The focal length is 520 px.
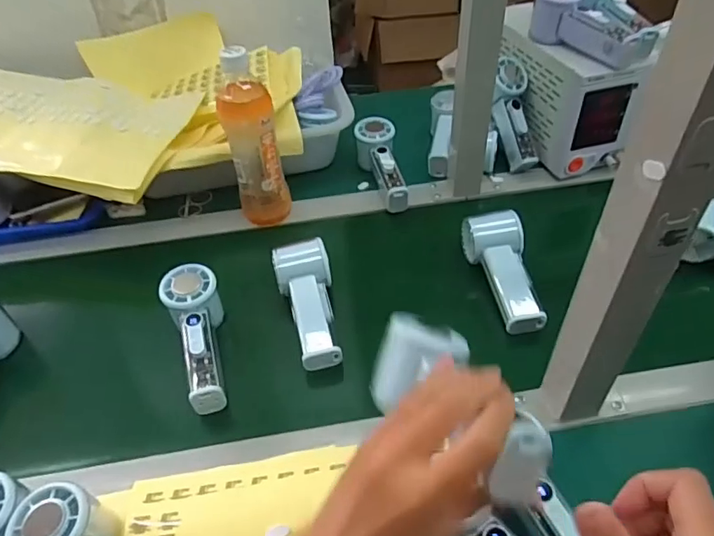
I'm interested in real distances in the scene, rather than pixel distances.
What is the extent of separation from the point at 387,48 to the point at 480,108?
175.1cm

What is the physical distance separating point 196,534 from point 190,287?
0.789 feet

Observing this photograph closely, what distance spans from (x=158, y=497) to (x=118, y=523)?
0.034 meters

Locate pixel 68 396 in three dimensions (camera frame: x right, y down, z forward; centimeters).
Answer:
(-56.1, 24.9, 101.0)

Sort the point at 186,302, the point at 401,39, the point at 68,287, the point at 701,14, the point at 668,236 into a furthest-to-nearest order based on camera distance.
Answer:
the point at 401,39 → the point at 68,287 → the point at 186,302 → the point at 668,236 → the point at 701,14

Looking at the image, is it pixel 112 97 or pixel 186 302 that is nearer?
pixel 186 302

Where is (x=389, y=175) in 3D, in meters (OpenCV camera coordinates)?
(0.044, -0.124, 0.693)

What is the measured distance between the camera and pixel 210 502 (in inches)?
16.62

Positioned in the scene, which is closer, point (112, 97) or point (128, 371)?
point (112, 97)

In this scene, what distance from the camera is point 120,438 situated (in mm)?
1087

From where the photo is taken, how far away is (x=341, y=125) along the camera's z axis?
716mm

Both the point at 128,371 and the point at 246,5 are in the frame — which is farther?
the point at 128,371

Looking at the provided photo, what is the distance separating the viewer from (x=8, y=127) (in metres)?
0.676

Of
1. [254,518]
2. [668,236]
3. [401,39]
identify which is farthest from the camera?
[401,39]

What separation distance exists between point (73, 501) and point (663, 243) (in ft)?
1.454

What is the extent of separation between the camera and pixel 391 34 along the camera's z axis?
2.183 meters

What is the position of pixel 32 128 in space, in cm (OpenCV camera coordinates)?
(-42.2, -18.1, 67.6)

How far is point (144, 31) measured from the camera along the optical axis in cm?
79.6

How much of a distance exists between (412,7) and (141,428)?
1.845 m

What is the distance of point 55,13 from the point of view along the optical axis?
0.918m

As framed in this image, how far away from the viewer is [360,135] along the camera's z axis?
728mm

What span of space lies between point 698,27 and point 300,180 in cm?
60.3

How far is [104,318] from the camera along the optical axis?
1.037 meters
